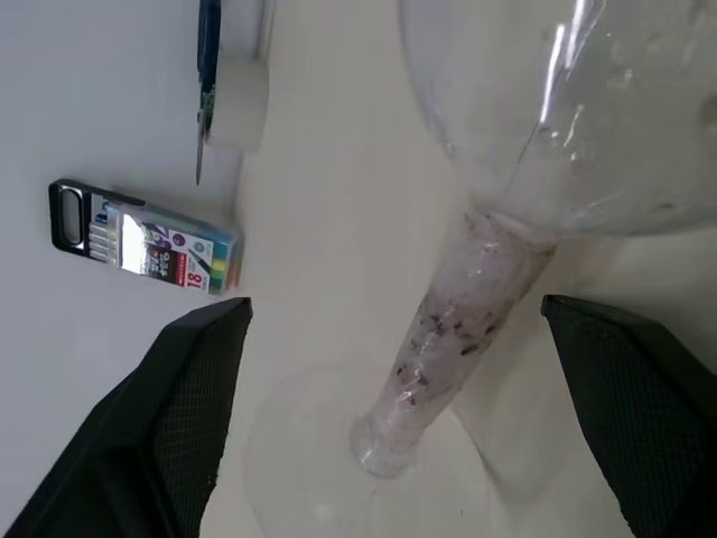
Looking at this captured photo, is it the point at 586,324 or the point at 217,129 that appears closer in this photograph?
the point at 586,324

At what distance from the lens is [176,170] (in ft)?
1.519

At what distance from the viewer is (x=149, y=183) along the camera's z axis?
1.511ft

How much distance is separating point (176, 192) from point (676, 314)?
47.6cm

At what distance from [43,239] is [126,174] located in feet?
0.371

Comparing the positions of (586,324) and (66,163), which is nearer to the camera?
(586,324)

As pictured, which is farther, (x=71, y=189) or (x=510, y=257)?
(x=71, y=189)

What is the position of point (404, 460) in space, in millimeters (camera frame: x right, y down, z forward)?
(17, 63, 143)

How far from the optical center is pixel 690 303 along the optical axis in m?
0.077

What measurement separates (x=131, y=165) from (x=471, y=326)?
0.448 meters

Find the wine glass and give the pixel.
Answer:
(504,224)

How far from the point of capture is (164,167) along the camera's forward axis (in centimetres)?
45.7

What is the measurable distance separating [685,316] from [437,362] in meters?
0.048

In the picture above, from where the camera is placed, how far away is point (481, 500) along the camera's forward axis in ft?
0.406

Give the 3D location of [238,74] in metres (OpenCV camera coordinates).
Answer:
(-0.098, -0.166, 0.374)

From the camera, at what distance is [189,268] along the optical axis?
447 millimetres

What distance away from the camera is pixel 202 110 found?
417mm

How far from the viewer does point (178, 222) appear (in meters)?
0.434
